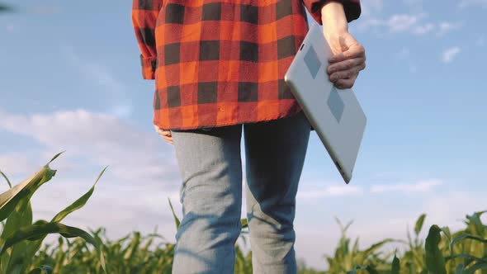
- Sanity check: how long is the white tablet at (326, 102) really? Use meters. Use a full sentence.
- At full length, the white tablet at (326, 102) measures close to 0.25 m.
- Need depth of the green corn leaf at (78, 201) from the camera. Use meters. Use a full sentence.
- The distance from the camera to the green corn leaf at (78, 201) comes out to 1.31 m.
